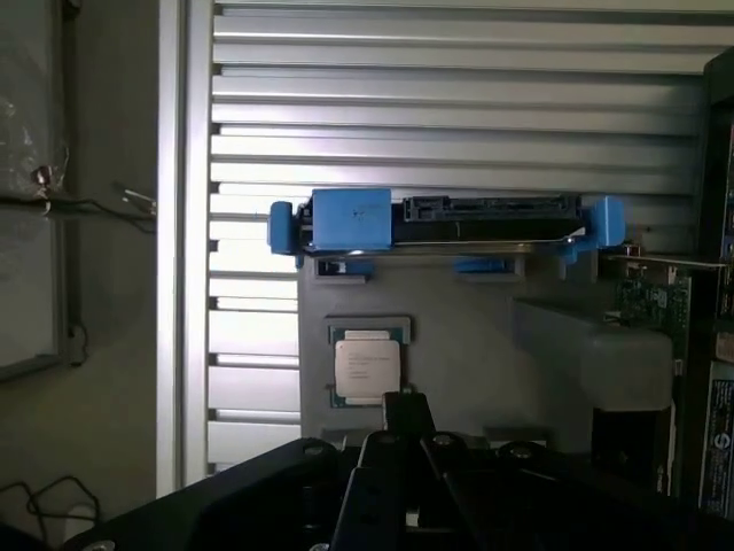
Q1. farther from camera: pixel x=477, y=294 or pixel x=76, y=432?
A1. pixel x=76, y=432

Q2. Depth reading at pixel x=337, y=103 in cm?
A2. 30.7cm

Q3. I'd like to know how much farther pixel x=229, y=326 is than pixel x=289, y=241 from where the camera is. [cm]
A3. 17.0cm

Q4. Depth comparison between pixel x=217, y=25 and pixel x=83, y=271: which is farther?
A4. pixel x=83, y=271

